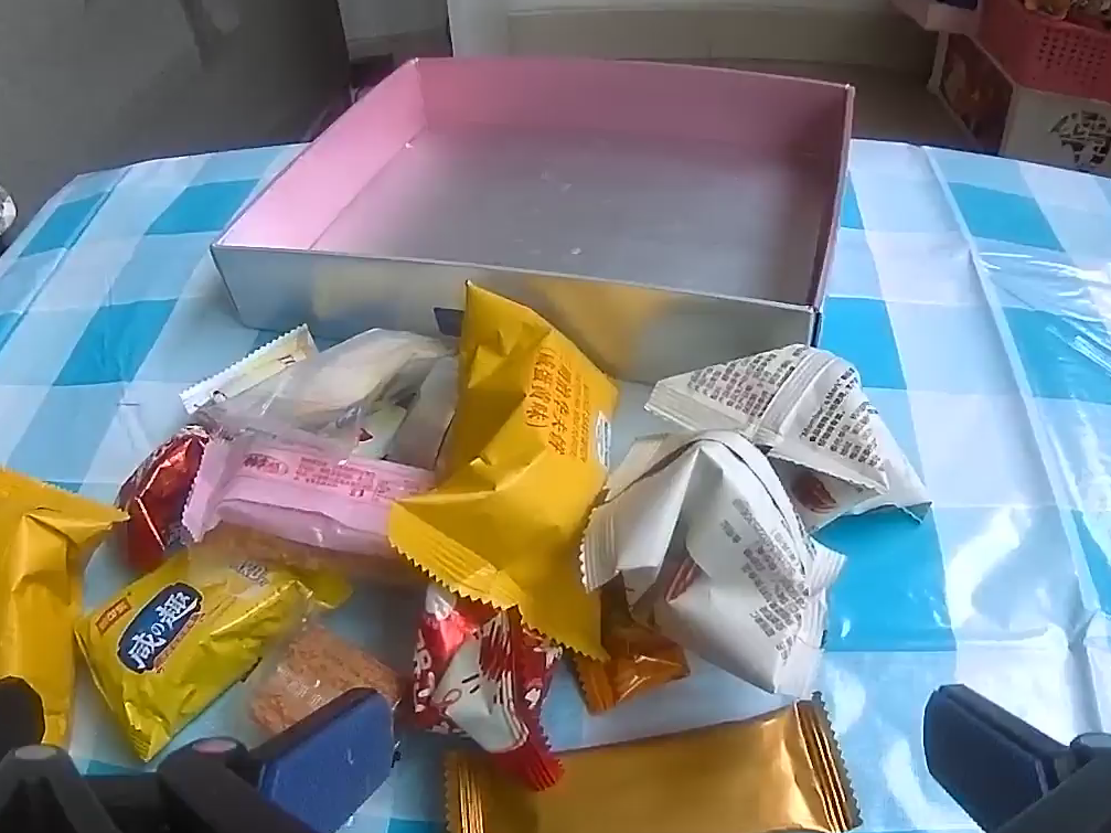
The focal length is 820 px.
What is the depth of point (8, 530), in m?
0.203
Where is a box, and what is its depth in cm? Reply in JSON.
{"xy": [1010, 118], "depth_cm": 93.3}
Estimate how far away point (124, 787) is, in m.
0.077
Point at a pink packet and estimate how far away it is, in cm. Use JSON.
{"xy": [256, 482], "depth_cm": 22.5}
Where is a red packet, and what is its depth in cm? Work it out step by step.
Location: (483, 671)
Opposite edges: (474, 741), (516, 612)
Size in the image = √((516 - 474)² + (741 - 612)²) = 136 px
Physical size ≈ 3.4 cm
Depth = focal length · physical size / size in the image = 820 · 3.4 / 136 = 20.5 cm
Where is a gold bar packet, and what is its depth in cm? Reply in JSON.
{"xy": [673, 796], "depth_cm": 20.2}
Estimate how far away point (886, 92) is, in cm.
115.9
